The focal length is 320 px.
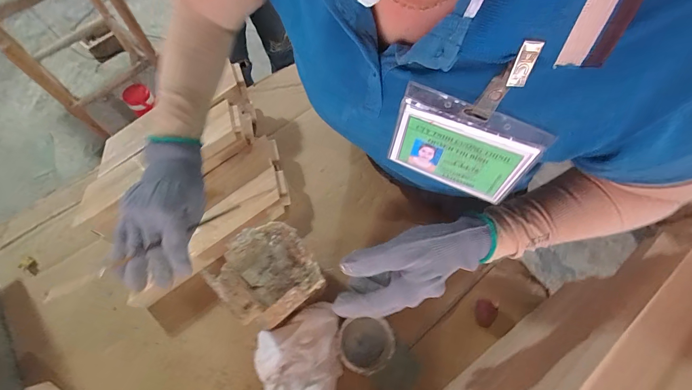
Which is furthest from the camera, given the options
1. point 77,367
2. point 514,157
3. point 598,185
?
point 77,367

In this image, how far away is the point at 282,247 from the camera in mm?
454

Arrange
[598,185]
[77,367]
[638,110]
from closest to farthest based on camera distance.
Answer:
[638,110], [598,185], [77,367]

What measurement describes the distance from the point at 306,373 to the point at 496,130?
0.426 metres

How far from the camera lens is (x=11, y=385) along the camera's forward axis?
0.468 meters

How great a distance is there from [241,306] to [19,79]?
224.2 centimetres

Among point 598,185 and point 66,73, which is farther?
point 66,73

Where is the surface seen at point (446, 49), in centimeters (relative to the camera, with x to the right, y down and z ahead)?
(5.7, -8.2, 18.1)

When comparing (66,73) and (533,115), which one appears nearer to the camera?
(533,115)

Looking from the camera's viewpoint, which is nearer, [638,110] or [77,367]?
[638,110]

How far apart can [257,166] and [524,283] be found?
523mm

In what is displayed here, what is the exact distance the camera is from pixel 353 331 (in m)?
0.527

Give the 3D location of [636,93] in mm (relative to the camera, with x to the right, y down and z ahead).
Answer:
(148, -52, 163)

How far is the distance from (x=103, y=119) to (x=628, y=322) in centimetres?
204.4

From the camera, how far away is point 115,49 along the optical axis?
1807 mm

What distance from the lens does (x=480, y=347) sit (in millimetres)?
521

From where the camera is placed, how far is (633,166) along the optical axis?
209mm

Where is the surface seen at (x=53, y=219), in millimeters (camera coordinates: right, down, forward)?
(-537, 46, 589)

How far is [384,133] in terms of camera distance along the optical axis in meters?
0.294

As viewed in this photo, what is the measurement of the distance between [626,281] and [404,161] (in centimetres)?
31.7

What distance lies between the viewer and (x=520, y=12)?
15.8 cm

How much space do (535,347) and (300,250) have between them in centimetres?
31.5

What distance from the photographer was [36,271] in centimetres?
55.3
